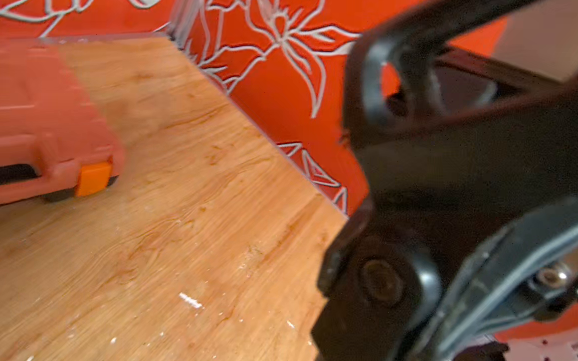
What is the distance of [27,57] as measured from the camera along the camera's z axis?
376 millimetres

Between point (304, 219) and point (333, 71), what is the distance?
28.2 centimetres

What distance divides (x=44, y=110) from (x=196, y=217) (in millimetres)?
211

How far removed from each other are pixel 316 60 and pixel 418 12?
0.652 m

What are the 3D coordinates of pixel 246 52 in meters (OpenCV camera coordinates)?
(-0.096, -0.258, 0.751)

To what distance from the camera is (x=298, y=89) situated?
0.730m

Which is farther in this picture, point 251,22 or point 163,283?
point 251,22

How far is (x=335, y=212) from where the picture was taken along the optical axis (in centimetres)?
67.7

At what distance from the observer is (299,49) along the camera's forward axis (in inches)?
27.71

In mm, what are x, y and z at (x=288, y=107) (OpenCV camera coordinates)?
(-4, -146, 751)

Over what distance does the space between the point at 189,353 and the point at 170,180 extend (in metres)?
0.228

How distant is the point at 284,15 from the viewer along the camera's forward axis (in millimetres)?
693

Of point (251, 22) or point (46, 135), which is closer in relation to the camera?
point (46, 135)

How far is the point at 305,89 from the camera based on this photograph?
0.725 metres

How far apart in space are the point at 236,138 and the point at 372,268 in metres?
0.581

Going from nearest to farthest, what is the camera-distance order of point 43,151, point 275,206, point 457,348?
point 457,348
point 43,151
point 275,206

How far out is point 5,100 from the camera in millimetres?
323

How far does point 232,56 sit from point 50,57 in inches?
16.58

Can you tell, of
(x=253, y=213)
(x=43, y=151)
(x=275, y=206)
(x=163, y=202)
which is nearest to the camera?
(x=43, y=151)

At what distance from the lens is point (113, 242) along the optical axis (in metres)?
0.359

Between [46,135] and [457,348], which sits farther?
[46,135]

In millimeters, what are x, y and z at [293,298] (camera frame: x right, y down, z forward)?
(5, 156, 468)

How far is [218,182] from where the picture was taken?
1.737 feet
